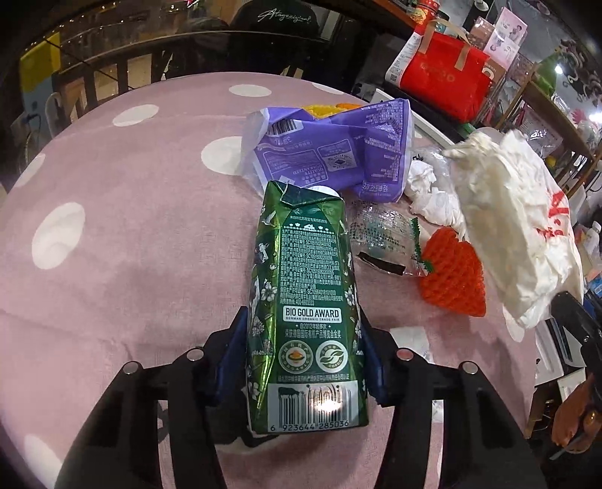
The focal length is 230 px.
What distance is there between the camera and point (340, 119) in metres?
0.131

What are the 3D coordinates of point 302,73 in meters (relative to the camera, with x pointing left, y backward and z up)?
(-0.005, -1.026, 1.020)

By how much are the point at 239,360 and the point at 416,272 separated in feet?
0.464

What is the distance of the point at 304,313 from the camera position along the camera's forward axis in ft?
0.280

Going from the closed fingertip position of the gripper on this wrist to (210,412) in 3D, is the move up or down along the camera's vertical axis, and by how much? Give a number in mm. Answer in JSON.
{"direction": "down", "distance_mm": 49}

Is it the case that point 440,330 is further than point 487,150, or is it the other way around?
point 440,330

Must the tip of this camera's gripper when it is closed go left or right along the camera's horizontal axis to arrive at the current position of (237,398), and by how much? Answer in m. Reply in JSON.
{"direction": "left", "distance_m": 0.034}

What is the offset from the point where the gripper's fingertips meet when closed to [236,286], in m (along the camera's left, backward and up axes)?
(0.040, -0.007, 0.014)

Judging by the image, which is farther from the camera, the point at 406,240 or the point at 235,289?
the point at 406,240

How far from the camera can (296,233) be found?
0.105 meters

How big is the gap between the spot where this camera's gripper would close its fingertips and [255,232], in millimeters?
67

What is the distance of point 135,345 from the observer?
98 millimetres

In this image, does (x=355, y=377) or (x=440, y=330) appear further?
(x=440, y=330)

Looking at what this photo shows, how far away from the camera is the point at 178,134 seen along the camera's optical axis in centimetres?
20.3

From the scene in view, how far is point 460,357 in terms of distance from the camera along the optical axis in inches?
5.84

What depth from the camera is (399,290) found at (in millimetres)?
168

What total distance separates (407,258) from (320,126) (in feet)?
0.372

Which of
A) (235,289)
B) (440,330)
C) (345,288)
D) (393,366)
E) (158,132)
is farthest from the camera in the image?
(158,132)

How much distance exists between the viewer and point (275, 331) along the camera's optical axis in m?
0.080

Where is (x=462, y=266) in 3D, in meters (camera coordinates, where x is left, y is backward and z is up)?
(-0.126, -0.149, -0.011)

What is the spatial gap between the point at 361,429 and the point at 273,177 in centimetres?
18.6

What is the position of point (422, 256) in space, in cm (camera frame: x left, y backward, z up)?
(-9.8, -16.9, -0.3)

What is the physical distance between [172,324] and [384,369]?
11.2 centimetres

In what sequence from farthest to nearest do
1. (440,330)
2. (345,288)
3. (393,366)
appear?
(440,330) → (345,288) → (393,366)

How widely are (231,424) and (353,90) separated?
134.0 cm

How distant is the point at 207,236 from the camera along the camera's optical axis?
150mm

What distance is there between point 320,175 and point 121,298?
0.539ft
